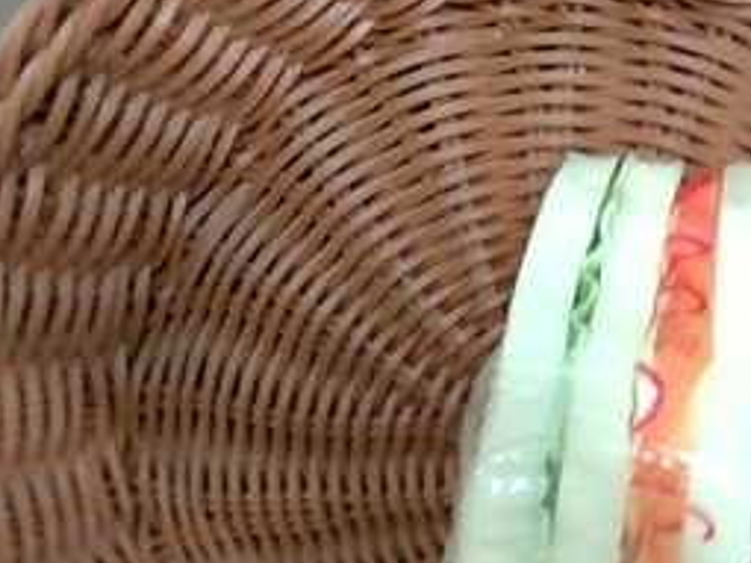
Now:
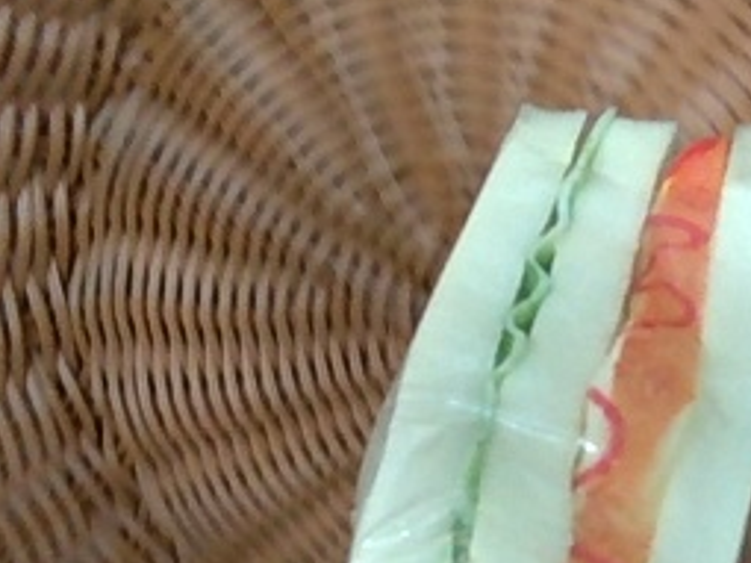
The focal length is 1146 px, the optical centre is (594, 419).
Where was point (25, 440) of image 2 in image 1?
[66, 523]
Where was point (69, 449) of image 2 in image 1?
[105, 536]
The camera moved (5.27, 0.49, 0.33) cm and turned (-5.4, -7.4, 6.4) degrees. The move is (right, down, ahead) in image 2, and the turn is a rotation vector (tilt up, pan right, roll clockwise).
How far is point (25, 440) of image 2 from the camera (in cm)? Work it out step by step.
Same point in image 1: (66, 523)
Lens distortion: small
Without the rotation = (66, 523) rotated by (5.4, 7.4, -6.4) degrees = (247, 459)
Shift in x = 247 - 25 = 222 px
Pixels from centre = 247 - 594 = -347 px
Depth = (focal length · move right - pixels from centre · move ahead) / shift = (1146 · 5.27 - (-347) · 0.33) / 222 = (6039.42 - (-114.51)) / 222 = 6153.93 / 222 = 27.7 cm
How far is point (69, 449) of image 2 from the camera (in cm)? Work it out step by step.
Same point in image 1: (105, 536)
Lens distortion: small
Without the rotation = (105, 536) rotated by (5.4, 7.4, -6.4) degrees = (283, 468)
Shift in x = 283 - 69 = 214 px
Pixels from centre = 283 - 594 = -311 px
Depth = (focal length · move right - pixels from centre · move ahead) / shift = (1146 · 5.27 - (-311) · 0.33) / 214 = (6039.42 - (-102.63)) / 214 = 6142.05 / 214 = 28.7 cm
